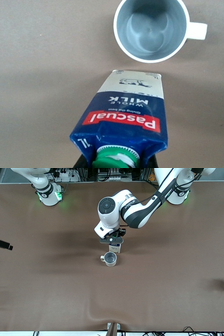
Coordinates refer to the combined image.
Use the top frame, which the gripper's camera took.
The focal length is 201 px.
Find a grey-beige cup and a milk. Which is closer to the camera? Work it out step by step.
Grey-beige cup: pixel (150, 23), depth ≈ 30.9 cm
Milk: pixel (125, 115), depth ≈ 15.6 cm
Compare the depths: 15.6 < 30.9
Answer: milk
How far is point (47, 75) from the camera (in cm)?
34.3
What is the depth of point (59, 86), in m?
0.346
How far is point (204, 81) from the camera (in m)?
0.323
